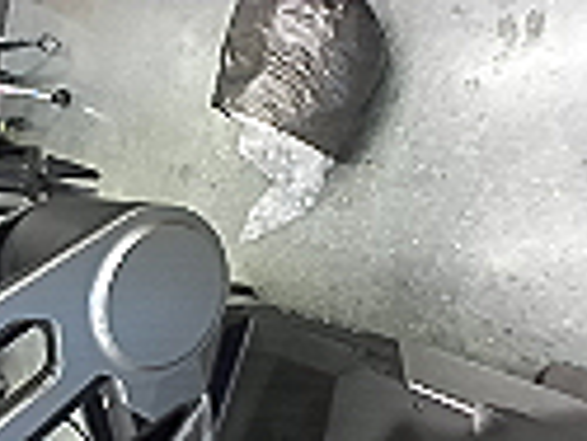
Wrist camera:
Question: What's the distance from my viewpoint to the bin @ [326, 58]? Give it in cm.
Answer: 66.8 centimetres

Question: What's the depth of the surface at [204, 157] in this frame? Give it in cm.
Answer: 105.4 centimetres

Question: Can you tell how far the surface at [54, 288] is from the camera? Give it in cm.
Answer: 23.7 centimetres

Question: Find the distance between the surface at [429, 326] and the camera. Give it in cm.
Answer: 66.9 centimetres

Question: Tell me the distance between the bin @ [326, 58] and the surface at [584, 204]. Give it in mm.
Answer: 419 millimetres

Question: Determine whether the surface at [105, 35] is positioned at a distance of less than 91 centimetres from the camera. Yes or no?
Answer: no

